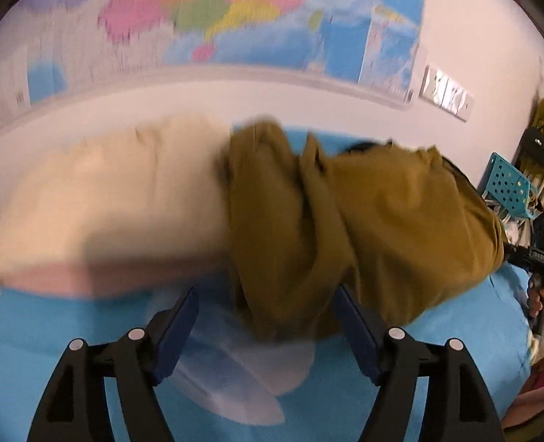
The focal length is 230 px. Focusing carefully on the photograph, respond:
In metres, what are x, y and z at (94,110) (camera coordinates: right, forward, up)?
(-0.307, 0.268, 0.197)

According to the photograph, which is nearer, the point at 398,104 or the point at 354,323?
the point at 354,323

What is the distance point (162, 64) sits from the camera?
0.265 metres

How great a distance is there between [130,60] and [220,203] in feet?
1.012

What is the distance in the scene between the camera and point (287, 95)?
0.358 metres

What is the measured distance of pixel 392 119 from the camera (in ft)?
1.391

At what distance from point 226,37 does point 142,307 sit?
38.3 centimetres

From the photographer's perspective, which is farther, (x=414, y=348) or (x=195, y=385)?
(x=195, y=385)

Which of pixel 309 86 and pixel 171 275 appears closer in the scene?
pixel 171 275

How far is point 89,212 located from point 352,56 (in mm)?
471

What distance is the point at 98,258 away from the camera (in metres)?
0.148

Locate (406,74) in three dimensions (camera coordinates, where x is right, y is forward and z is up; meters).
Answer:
(0.301, 0.357, 0.328)

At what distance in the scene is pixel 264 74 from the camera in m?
0.325

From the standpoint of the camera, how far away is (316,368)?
0.530 feet

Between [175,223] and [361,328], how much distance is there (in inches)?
6.05

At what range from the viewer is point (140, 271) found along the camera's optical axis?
17.2cm

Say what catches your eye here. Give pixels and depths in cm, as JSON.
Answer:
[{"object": "cream pillow", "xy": [110, 205], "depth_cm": 15.8}]

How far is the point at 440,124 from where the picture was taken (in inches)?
17.63
